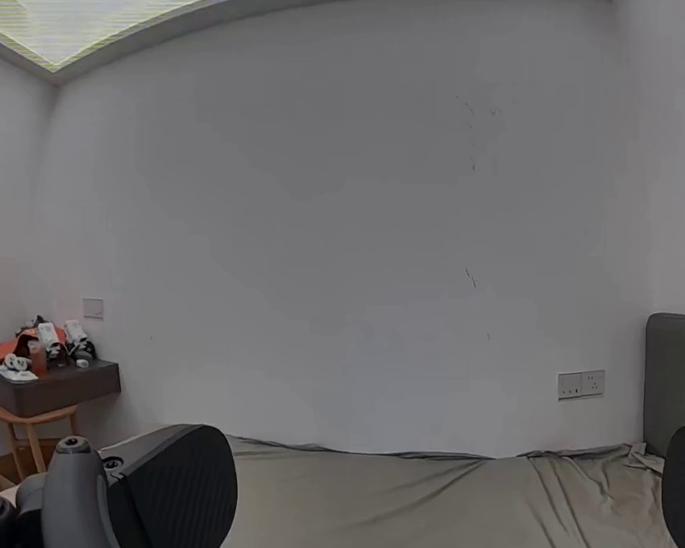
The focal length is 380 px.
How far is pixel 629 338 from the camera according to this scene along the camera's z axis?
3.543 feet

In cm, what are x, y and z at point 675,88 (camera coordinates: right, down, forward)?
(101.7, -59.9, 79.0)

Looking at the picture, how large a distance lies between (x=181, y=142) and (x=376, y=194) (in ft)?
3.142

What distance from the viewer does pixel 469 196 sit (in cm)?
126.3

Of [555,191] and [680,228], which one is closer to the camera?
[680,228]

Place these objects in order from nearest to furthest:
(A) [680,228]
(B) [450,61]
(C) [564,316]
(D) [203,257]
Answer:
(A) [680,228] → (C) [564,316] → (B) [450,61] → (D) [203,257]

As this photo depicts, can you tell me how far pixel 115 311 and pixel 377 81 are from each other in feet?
5.171

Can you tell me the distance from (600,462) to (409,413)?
69.8 centimetres

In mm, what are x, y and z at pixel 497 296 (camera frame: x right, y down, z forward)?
(520, 81, 1228)

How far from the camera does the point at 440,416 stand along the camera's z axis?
4.171 ft

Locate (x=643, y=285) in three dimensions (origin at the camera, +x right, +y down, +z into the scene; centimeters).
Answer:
(105.4, 5.5, 106.8)

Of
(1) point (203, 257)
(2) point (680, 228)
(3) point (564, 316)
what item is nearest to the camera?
(2) point (680, 228)

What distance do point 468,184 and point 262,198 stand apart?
2.579ft

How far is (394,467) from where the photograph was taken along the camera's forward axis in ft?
3.997

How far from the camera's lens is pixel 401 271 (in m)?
1.324

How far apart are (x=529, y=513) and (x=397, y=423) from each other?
585 mm

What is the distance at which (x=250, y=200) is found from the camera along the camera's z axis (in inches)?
59.08

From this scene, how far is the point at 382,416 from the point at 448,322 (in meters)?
0.419

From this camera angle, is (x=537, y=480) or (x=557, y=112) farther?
(x=557, y=112)

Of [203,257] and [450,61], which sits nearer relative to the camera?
[450,61]

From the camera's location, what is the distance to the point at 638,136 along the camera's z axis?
3.530ft

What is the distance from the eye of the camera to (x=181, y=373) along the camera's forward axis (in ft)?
5.186

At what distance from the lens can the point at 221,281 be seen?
1526 mm
